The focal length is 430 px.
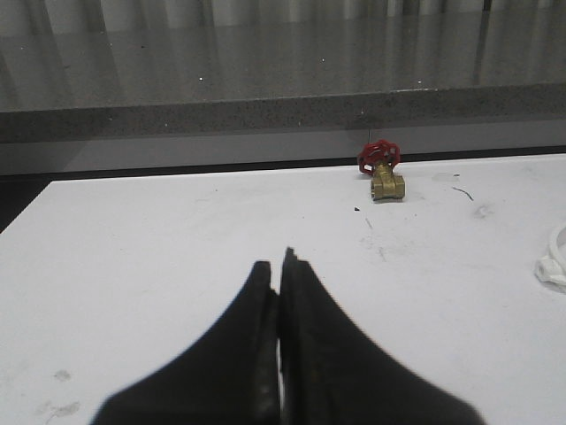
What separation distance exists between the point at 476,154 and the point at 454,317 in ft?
1.026

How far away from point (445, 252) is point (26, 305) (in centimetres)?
36.7

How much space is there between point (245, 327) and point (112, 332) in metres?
0.290

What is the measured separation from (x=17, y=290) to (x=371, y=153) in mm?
390

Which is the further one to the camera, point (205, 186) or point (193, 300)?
point (205, 186)

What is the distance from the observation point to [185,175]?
57.4 centimetres

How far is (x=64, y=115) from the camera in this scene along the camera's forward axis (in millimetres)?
541

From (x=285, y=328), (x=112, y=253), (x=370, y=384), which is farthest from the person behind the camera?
(x=112, y=253)

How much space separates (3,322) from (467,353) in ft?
1.159

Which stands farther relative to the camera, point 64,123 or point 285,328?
point 64,123

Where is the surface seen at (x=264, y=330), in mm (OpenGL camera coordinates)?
(-4, -28, -89)

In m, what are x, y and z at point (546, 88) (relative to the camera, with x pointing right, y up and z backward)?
(0.316, 0.125, -0.526)

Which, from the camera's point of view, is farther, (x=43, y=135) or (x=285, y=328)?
(x=43, y=135)

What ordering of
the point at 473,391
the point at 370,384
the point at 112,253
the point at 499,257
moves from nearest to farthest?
the point at 370,384 → the point at 473,391 → the point at 499,257 → the point at 112,253

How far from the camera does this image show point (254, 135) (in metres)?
0.559

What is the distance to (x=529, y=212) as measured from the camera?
0.456m

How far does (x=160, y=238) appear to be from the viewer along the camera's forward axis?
1.459 ft

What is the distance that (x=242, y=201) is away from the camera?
0.505 metres

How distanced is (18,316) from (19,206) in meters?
0.210

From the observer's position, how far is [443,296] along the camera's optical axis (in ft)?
1.152

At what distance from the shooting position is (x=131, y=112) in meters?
0.540

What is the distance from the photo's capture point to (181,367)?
0.069 metres

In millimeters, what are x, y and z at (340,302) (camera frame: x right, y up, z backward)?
(46, -88, -351)
